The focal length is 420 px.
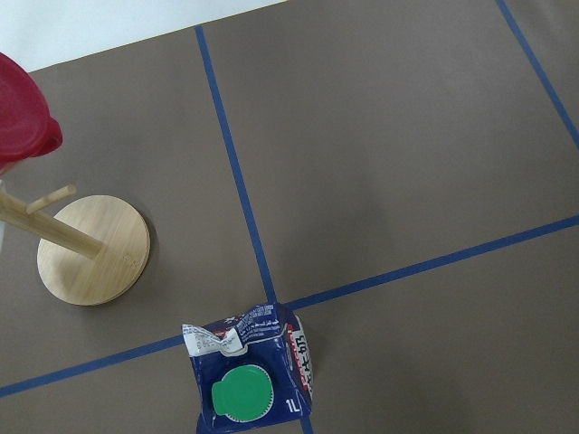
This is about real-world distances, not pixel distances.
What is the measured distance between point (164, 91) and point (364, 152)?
26.9cm

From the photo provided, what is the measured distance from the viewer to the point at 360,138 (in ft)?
1.682

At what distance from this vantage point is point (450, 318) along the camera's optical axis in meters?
0.448

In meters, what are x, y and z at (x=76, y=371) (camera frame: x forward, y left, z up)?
(0.451, 0.229, -0.163)

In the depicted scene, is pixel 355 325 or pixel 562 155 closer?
pixel 355 325

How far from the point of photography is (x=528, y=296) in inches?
17.74

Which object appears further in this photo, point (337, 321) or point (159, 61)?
point (159, 61)

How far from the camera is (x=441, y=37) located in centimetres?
54.8

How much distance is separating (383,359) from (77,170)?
423 mm

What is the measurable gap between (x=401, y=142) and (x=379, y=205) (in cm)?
8.6

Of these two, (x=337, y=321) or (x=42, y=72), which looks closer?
(x=337, y=321)

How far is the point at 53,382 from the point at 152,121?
1.050 ft

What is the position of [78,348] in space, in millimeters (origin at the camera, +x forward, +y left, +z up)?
(458, 231, -141)

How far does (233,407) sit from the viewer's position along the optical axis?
250 millimetres

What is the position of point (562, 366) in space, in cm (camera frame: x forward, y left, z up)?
(42.9, -27.9, -15.1)

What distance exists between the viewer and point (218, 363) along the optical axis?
262 mm

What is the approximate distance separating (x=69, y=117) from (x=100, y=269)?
21.6 cm

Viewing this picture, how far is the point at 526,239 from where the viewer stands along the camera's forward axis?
1.537ft

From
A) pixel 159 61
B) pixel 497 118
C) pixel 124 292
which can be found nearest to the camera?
pixel 124 292

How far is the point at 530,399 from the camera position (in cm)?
42.2

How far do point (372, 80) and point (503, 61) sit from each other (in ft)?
0.553

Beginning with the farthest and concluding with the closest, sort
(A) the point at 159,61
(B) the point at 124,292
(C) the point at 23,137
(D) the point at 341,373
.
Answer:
1. (A) the point at 159,61
2. (B) the point at 124,292
3. (D) the point at 341,373
4. (C) the point at 23,137

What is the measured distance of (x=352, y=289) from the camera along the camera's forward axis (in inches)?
18.19
